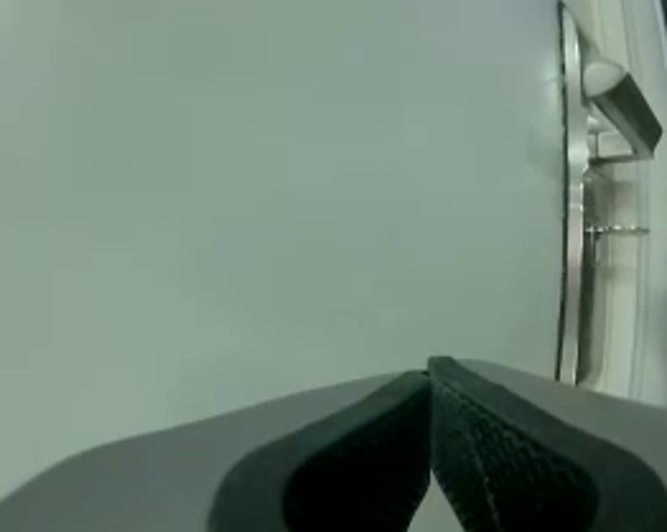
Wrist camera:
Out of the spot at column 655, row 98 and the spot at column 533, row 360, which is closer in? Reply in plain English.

Between the spot at column 655, row 98 and the spot at column 533, row 360, the one more in the foreground is the spot at column 533, row 360.

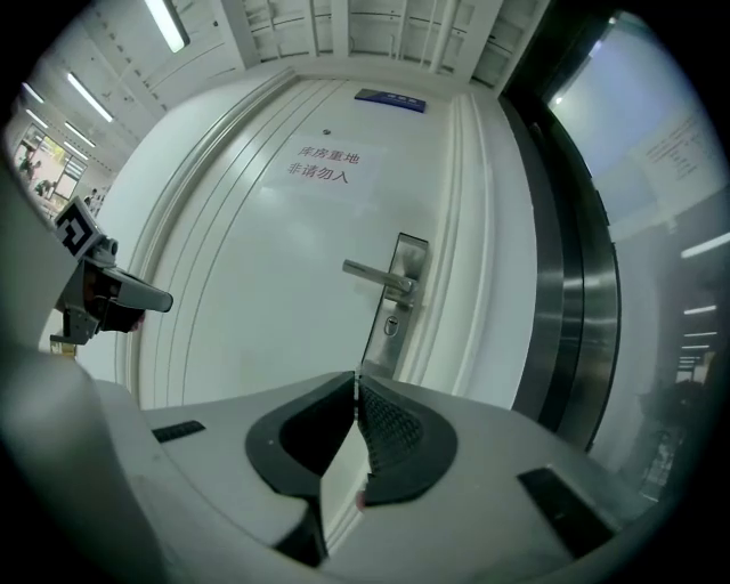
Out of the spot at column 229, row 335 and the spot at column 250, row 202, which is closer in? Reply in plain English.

Between the spot at column 229, row 335 and the spot at column 250, row 202, the one more in the foreground is the spot at column 229, row 335.

